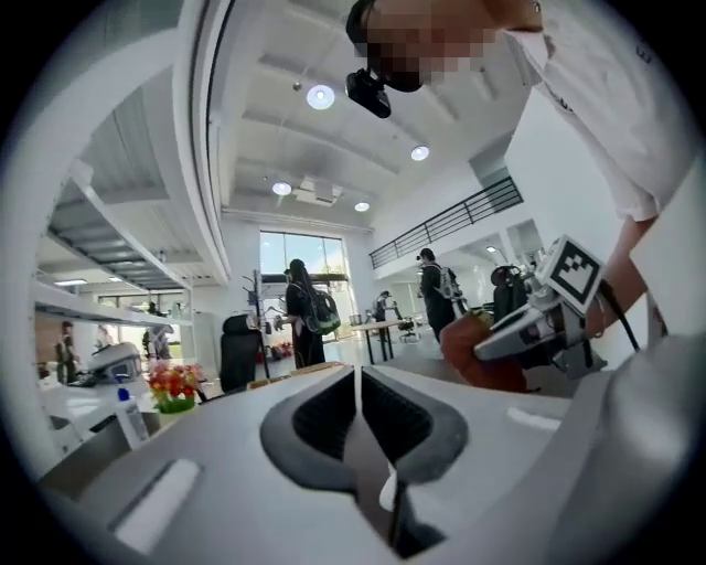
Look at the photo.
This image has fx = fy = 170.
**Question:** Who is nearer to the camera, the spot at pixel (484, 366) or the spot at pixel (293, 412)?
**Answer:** The spot at pixel (293, 412).

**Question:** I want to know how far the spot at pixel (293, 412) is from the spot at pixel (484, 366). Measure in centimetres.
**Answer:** 22.6 cm.

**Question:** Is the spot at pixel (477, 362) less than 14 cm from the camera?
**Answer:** No.

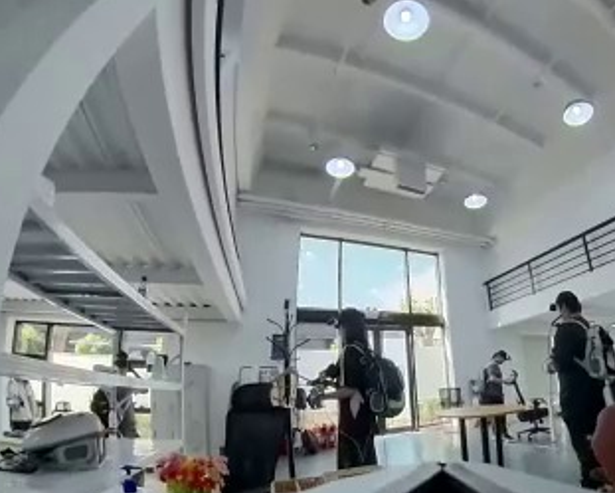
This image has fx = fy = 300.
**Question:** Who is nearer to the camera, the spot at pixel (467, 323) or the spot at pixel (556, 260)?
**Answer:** The spot at pixel (556, 260).

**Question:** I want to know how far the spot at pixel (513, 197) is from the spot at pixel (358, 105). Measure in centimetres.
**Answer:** 370.7 cm.

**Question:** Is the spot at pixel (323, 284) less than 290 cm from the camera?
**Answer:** No.

